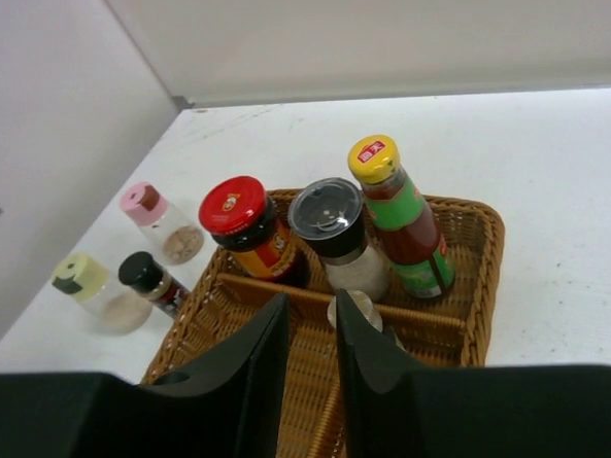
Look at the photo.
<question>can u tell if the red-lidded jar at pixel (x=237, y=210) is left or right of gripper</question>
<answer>Left</answer>
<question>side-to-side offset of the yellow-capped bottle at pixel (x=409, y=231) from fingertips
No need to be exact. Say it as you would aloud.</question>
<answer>Right seven centimetres</answer>
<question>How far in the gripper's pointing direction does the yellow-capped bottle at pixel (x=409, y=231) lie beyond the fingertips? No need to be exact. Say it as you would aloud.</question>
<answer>Twelve centimetres</answer>
